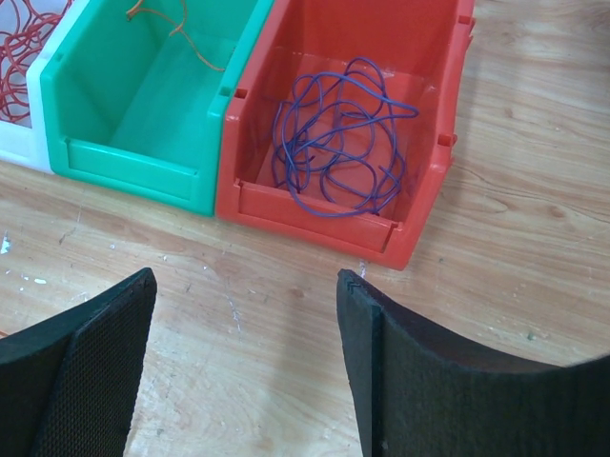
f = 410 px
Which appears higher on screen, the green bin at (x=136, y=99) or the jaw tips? In the 2D image, the green bin at (x=136, y=99) appears higher than the jaw tips.
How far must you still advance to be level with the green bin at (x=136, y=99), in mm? 212 mm in the pointing direction.
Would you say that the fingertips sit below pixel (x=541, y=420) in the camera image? No.
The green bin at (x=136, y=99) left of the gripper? yes
